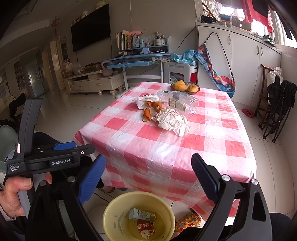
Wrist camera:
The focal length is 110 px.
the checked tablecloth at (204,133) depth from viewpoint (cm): 27
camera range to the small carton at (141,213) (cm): 37
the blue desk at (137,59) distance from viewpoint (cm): 114
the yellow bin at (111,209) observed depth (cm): 28
